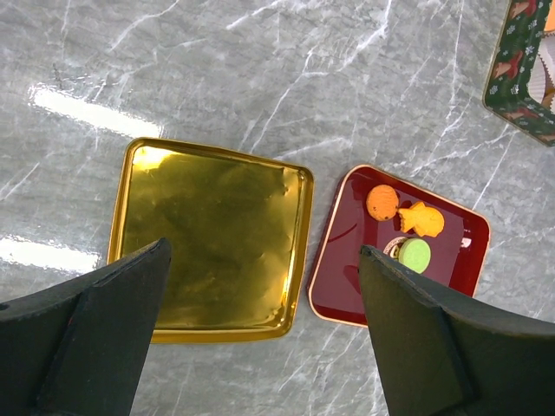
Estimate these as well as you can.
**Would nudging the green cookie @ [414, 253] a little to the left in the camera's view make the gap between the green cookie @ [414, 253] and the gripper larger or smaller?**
smaller

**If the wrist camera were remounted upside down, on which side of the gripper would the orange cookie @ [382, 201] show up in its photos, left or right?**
left

